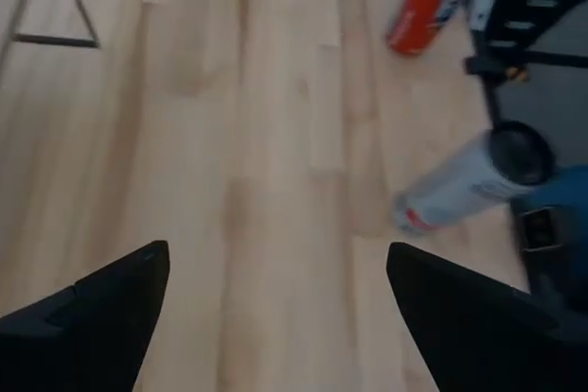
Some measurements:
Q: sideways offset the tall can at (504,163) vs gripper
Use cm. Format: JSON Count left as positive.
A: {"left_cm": -18.0}
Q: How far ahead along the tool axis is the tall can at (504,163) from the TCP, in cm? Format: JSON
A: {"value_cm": 16.0}
